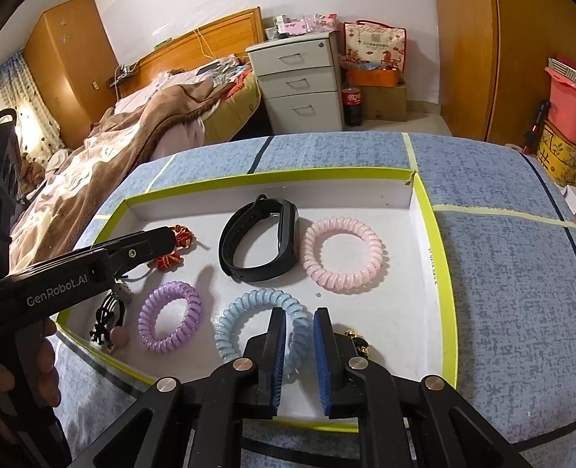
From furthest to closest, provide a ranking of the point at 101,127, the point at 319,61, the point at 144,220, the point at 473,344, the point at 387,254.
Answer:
the point at 101,127
the point at 319,61
the point at 144,220
the point at 387,254
the point at 473,344

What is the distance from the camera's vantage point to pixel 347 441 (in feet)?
0.27

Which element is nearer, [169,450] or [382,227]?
[169,450]

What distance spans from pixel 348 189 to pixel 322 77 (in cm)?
110.0

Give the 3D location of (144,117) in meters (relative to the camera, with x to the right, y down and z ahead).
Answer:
(-0.485, -0.404, 0.673)

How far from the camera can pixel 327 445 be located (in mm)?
84

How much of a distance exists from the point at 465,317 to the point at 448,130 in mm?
1484

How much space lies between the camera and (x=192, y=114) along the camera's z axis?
797 mm

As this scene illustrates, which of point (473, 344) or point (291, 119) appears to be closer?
point (473, 344)

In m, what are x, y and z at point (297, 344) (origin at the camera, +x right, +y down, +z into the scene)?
(0.004, 0.055, 0.116)

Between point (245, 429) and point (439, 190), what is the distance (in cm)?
21.2

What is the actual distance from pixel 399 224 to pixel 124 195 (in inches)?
13.72

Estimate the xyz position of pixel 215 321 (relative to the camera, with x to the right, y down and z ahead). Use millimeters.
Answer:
(-45, 53, 142)

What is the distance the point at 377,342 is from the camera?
0.11 metres

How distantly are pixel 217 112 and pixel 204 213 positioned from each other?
2.838 ft

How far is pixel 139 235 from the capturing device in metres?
0.14

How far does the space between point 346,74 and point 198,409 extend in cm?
147.0

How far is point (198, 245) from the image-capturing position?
7.50 inches

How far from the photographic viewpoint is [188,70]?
1.40 meters

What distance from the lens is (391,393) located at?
0.06m

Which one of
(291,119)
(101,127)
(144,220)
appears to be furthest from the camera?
(101,127)

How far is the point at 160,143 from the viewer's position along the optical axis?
625mm

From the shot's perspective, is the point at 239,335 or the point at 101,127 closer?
the point at 239,335
